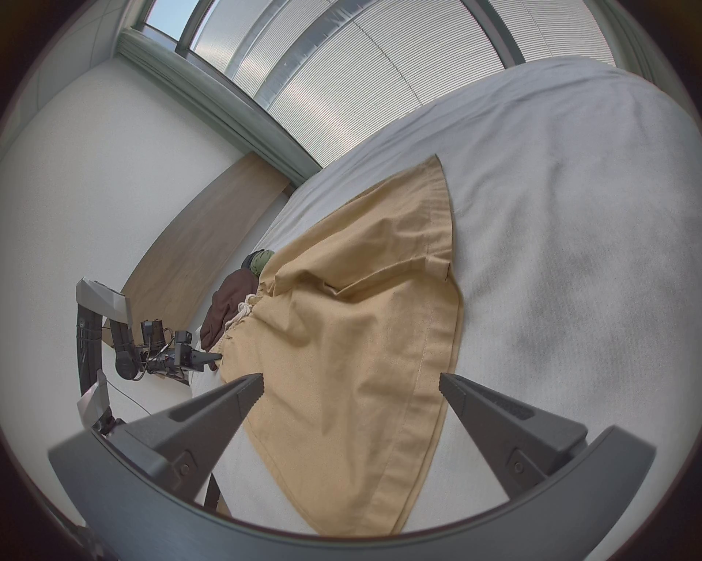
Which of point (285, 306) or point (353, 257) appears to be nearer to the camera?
point (353, 257)

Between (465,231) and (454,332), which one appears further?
(465,231)

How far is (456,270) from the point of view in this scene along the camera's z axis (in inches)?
5.78

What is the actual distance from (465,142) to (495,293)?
28.5 centimetres

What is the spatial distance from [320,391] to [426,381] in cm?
10.7

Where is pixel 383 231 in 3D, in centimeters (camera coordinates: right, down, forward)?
(3.3, -5.0, 18.3)

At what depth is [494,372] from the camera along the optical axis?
0.296ft

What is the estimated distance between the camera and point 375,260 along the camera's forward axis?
18.4 centimetres

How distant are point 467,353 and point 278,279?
25.8 cm

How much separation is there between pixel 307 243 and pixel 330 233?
0.192ft

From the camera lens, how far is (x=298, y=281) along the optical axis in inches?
9.84

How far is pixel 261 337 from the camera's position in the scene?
307mm

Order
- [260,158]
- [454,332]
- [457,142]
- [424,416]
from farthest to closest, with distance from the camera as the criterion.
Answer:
1. [260,158]
2. [457,142]
3. [454,332]
4. [424,416]

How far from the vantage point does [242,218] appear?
1042mm

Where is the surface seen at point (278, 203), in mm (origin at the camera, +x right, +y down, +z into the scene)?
(-523, -569, 1270)

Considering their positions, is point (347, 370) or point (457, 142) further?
point (457, 142)

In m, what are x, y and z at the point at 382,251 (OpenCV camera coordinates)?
(0.032, -0.029, 0.180)

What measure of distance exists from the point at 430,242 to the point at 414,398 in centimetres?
12.1

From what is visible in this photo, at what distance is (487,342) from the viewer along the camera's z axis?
0.338 ft

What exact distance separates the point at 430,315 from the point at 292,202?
3.596 ft

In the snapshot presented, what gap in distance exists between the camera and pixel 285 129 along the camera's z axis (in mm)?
1072

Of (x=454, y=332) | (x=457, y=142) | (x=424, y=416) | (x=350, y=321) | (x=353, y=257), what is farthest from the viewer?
(x=457, y=142)

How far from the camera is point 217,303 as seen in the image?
1.745ft
